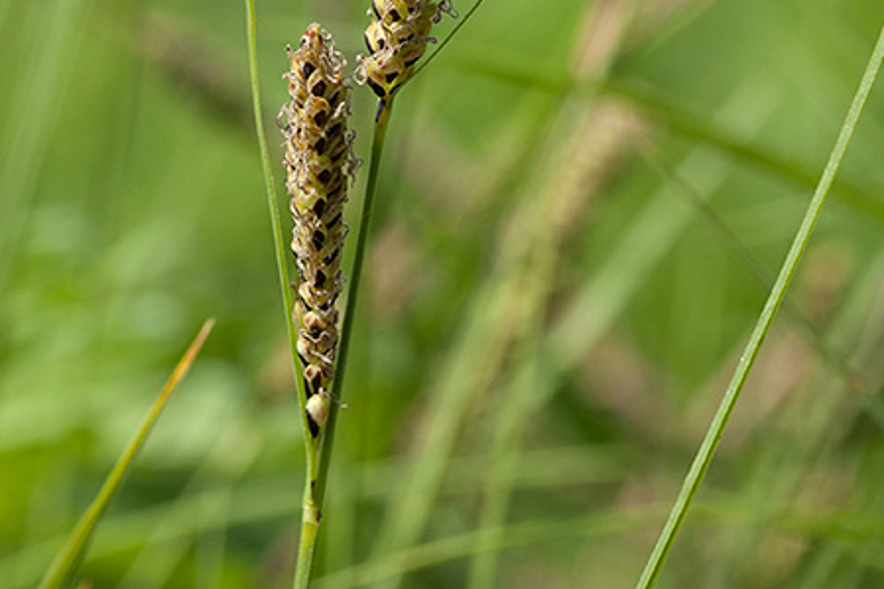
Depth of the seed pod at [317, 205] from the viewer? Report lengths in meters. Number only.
0.156
